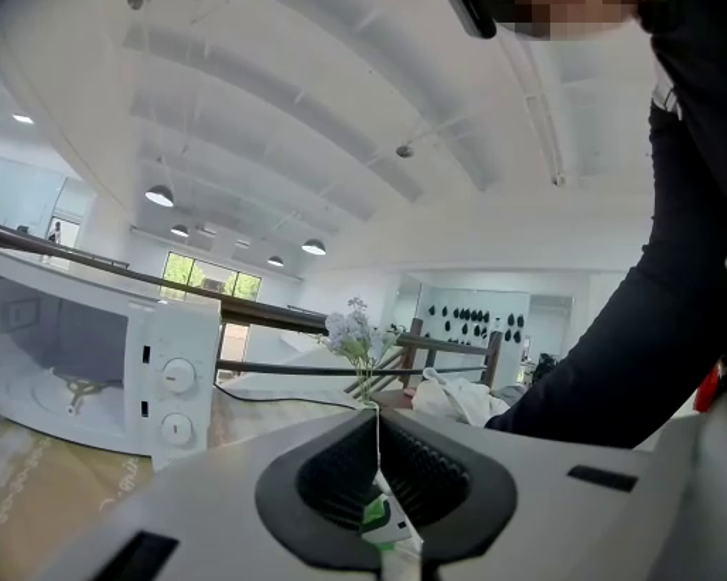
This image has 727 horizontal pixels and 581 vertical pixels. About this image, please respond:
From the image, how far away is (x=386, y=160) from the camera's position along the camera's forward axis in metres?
3.264

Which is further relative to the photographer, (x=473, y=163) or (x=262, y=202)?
(x=262, y=202)

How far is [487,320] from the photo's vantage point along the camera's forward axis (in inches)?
162.27

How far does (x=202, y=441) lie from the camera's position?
21.4 centimetres

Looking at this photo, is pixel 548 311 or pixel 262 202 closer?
pixel 548 311

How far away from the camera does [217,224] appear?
5002mm

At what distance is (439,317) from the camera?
5.011 metres

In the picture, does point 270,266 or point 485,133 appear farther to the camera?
point 270,266

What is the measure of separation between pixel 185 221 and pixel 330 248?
3.911 m

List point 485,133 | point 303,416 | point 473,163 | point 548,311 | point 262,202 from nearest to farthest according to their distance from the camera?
point 303,416 < point 485,133 < point 473,163 < point 548,311 < point 262,202

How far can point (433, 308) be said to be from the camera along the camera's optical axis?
5.208m

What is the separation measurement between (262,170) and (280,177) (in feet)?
1.243

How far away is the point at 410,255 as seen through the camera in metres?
3.873

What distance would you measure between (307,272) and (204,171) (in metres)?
3.493

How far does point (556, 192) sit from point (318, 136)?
356.9cm

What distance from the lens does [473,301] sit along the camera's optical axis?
176.07 inches

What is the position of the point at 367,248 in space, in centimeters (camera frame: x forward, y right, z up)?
(480.1, 7.5, 96.1)

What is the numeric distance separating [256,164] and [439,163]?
3.202m

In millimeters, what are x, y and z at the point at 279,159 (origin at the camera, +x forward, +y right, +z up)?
(3519, -1547, 2419)

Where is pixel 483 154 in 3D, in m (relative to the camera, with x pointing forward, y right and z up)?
(2.460, 1.607, 1.910)

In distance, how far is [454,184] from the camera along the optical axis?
3.257 meters

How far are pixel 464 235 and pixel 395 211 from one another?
1759 millimetres

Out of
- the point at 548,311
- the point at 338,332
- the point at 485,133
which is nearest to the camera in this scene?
the point at 338,332
